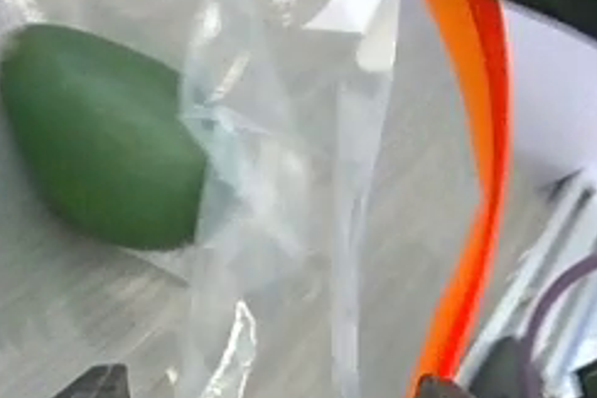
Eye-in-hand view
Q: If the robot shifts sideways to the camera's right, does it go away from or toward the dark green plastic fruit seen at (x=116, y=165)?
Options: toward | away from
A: away from
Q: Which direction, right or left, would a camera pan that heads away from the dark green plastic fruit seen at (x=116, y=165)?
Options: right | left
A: right
